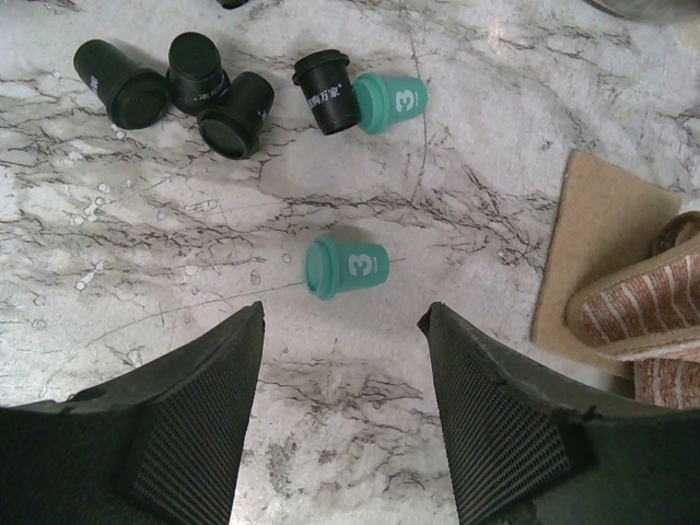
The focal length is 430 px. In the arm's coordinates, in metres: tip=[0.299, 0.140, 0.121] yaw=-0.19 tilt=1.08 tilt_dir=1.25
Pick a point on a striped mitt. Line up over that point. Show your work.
Striped mitt: at (645, 306)
Going straight down, the gripper lands at: (299, 328)
Gap right in the picture ≈ 0.216 m
Gap up in the picture ≈ 0.014 m
Picture right, in the arm's axes = (cos(yaw), sin(yaw)) = (cos(-0.19), sin(-0.19)) = (0.982, -0.189)
Picture up, in the arm's axes = (-sin(yaw), cos(yaw)) = (0.189, 0.982)
Move = gap right × picture right + gap up × picture up = 0.216 × (0.982, -0.189) + 0.014 × (0.189, 0.982) = (0.215, -0.027) m
Target = tip + move = (0.299, 0.140) + (0.215, -0.027) = (0.514, 0.113) m
Distance to move = √(0.215² + (-0.027)²) = 0.217 m
Lined up before moving (within 0.02 m)? 0.217 ≥ 0.02, so no
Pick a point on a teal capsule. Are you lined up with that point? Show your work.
Teal capsule: at (347, 268)
Going straight down, the gripper lands at: (299, 328)
Gap right in the picture ≈ 0.021 m
Gap up in the picture ≈ 0.032 m
Picture right, in the arm's axes = (cos(yaw), sin(yaw)) = (cos(-0.19), sin(-0.19)) = (0.982, -0.189)
Picture up, in the arm's axes = (-sin(yaw), cos(yaw)) = (0.189, 0.982)
Move = gap right × picture right + gap up × picture up = 0.021 × (0.982, -0.189) + 0.032 × (0.189, 0.982) = (0.027, 0.027) m
Target = tip + move = (0.299, 0.140) + (0.027, 0.027) = (0.326, 0.167) m
Distance to move = √(0.027² + 0.027²) = 0.038 m
Lined up (within 0.02 m)? 0.038 ≥ 0.02, so no
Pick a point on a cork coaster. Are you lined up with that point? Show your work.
Cork coaster: at (602, 234)
Going straight down, the gripper lands at: (299, 328)
Gap right in the picture ≈ 0.216 m
Gap up in the picture ≈ 0.068 m
Picture right, in the arm's axes = (cos(yaw), sin(yaw)) = (cos(-0.19), sin(-0.19)) = (0.982, -0.189)
Picture up, in the arm's axes = (-sin(yaw), cos(yaw)) = (0.189, 0.982)
Move = gap right × picture right + gap up × picture up = 0.216 × (0.982, -0.189) + 0.068 × (0.189, 0.982) = (0.225, 0.026) m
Target = tip + move = (0.299, 0.140) + (0.225, 0.026) = (0.524, 0.166) m
Distance to move = √(0.225² + 0.026²) = 0.226 m
Lined up (within 0.02 m)? 0.226 ≥ 0.02, so no
